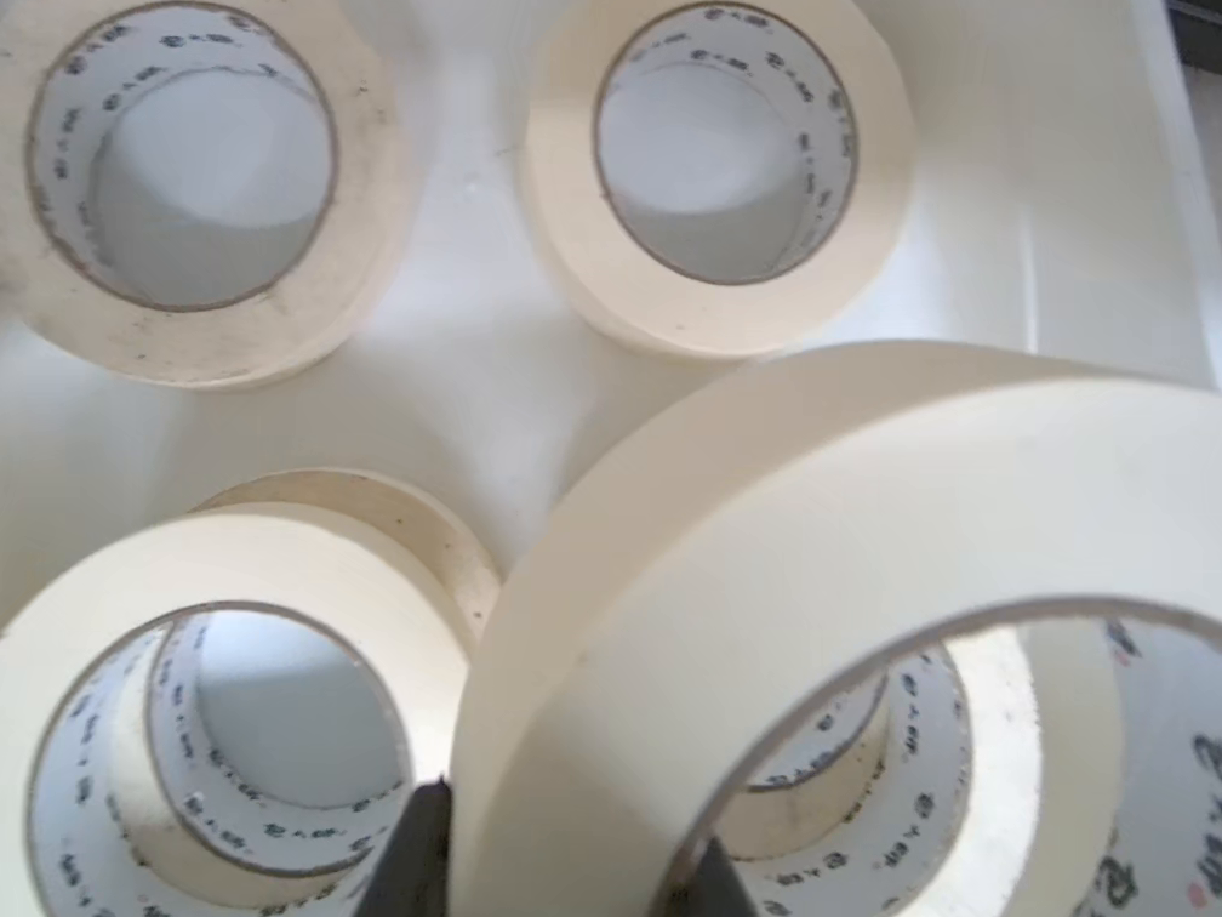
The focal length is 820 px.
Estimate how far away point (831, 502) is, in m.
0.070
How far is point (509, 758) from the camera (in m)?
0.070
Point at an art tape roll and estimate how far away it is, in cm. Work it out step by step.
Location: (711, 30)
Opposite edges: (529, 125), (911, 174)
Size in the image = √((911 − 529)² + (174 − 125)²) = 385 px
True size ≈ 11.5 cm
Distance from the camera = focal length × true size ÷ size in the image = 820 × 11.5 ÷ 385 = 24.5 cm
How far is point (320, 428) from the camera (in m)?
0.255
